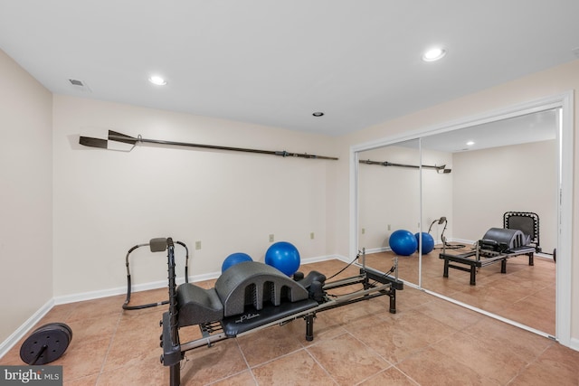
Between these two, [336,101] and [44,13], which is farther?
[336,101]

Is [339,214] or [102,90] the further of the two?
[339,214]

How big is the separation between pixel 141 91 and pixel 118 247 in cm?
207

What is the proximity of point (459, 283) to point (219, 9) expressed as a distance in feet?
13.9

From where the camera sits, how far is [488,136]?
2730 mm

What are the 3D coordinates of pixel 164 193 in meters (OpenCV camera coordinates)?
(-1.85, 0.00, 3.32)

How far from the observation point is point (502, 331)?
2.23 metres

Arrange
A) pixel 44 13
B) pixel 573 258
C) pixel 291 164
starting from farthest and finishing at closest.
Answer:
pixel 291 164, pixel 573 258, pixel 44 13

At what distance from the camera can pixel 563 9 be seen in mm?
1482

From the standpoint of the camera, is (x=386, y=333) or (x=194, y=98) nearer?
(x=386, y=333)

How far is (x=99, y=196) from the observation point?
297 centimetres

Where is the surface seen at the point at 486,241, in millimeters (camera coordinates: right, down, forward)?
(2597, 645, 2961)

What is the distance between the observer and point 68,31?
5.64ft

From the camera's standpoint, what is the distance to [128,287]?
2.87 meters

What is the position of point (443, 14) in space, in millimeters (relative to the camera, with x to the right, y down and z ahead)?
(1056, -1227, 1536)

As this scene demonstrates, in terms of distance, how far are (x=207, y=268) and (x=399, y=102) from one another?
3.73 m

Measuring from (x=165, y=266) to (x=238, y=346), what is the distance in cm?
192

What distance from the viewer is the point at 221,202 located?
3.72 m

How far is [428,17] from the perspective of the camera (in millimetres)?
1569

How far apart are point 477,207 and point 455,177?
0.47 m

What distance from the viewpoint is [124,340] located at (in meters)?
2.10

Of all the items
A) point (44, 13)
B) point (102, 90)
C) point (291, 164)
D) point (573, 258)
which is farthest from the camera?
point (291, 164)

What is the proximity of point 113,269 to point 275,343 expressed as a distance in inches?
97.6
